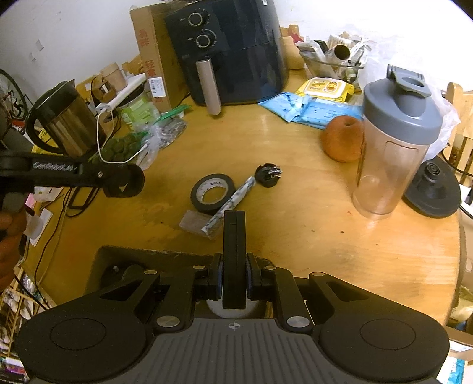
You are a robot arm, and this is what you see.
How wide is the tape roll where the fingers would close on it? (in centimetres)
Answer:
Maybe 7.4 centimeters.
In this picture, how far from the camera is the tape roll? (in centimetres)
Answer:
36.9 centimeters from the camera.
